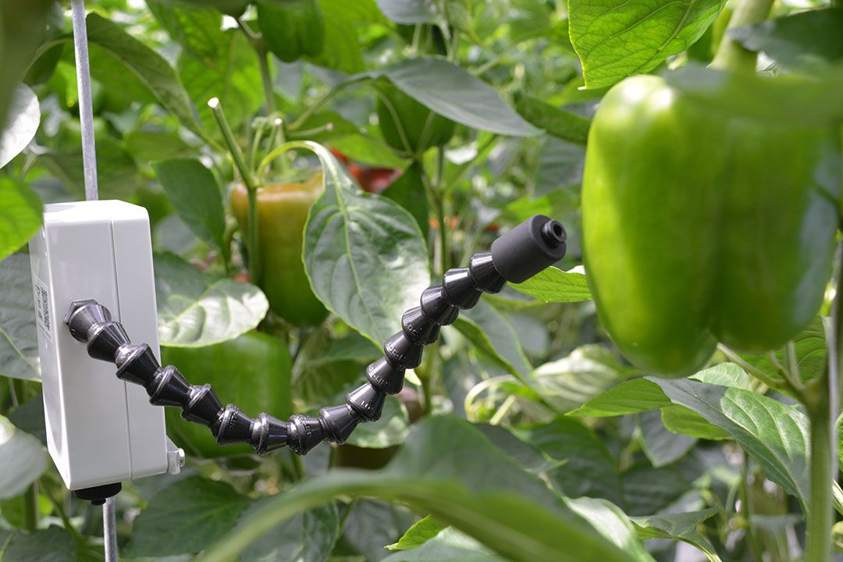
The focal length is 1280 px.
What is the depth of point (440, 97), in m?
0.766
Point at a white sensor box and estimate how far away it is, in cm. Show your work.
Pixel: (77, 380)
Edge pixels: (87, 203), (103, 484)
Size in pixels = sqrt((103 - 87)**2 + (484 - 203)**2) = 281 px
Real size ~ 12.1 cm
Depth = focal length * real size / size in pixels = 1280 * 12.1 / 281 = 55.1 cm
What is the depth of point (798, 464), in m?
0.578
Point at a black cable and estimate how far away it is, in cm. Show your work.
Pixel: (378, 377)
Edge pixels: (149, 400), (564, 252)
Size in pixels = sqrt((564 - 149)**2 + (400 - 252)**2) = 441 px
Real size ~ 18.4 cm
Depth = focal length * real size / size in pixels = 1280 * 18.4 / 441 = 53.4 cm
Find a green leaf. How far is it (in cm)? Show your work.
Pixel: (361, 253)
Edge pixels: (319, 145), (393, 332)
Size in pixels = sqrt((393 - 319)**2 + (332 - 145)**2) = 201 px
Real size ~ 11.0 cm
Depth = focal length * real size / size in pixels = 1280 * 11.0 / 201 = 70.0 cm
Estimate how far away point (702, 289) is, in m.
0.453
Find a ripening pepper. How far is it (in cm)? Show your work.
Pixel: (283, 245)
Edge pixels: (273, 184), (297, 325)
Size in pixels = sqrt((297 - 273)**2 + (325 - 184)**2) = 143 px
Real size ~ 8.4 cm
Depth = focal length * real size / size in pixels = 1280 * 8.4 / 143 = 75.2 cm
